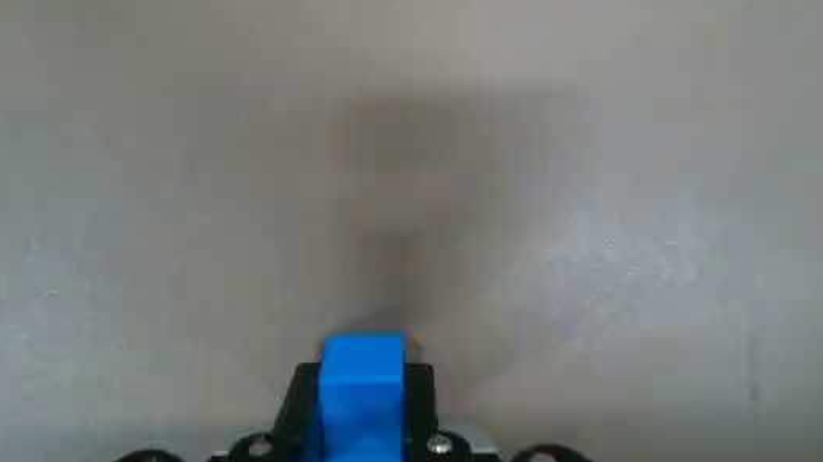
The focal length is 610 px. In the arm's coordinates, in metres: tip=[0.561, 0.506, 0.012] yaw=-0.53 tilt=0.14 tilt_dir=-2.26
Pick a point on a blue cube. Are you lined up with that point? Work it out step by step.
Blue cube: at (363, 368)
Spot straight below the gripper: (369, 389)
Offset right in the image ≈ 0.001 m
Offset up in the image ≈ 0.014 m
Image right, in the arm's axes = (cos(yaw), sin(yaw)) = (cos(-0.53), sin(-0.53)) = (0.863, -0.506)
Image up, in the arm's axes = (-sin(yaw), cos(yaw)) = (0.506, 0.863)
Move = offset right × image right + offset up × image up = 0.001 × (0.863, -0.506) + 0.014 × (0.506, 0.863) = (0.008, 0.012) m
Target = tip + move = (0.561, 0.506) + (0.008, 0.012) = (0.569, 0.518) m
Length of the move = √(0.008² + 0.012²) = 0.014 m
Lined up (within 0.02 m)? 0.014 < 0.02, so yes
